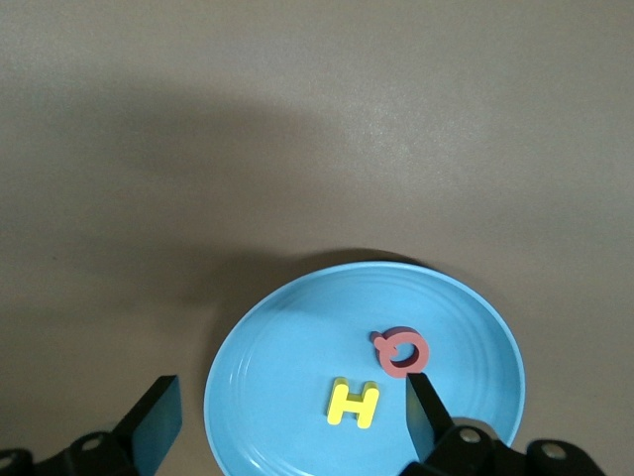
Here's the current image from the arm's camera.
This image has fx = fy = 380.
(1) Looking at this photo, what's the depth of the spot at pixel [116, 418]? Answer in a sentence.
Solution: From the viewpoint of this photo, the spot at pixel [116, 418] is 25.3 cm away.
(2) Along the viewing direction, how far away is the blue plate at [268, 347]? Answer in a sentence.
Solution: The range from the camera to the blue plate at [268, 347] is 23.9 cm.
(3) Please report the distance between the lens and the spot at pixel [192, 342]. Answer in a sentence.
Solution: As far as I can tell, the spot at pixel [192, 342] is 24.1 cm from the camera.
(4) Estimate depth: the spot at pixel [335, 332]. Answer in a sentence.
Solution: The picture puts the spot at pixel [335, 332] at a depth of 24.0 cm.
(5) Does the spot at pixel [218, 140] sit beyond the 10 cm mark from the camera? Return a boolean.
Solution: true
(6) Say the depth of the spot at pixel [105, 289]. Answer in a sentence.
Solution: Seen from the camera, the spot at pixel [105, 289] lies at a depth of 22.9 cm.
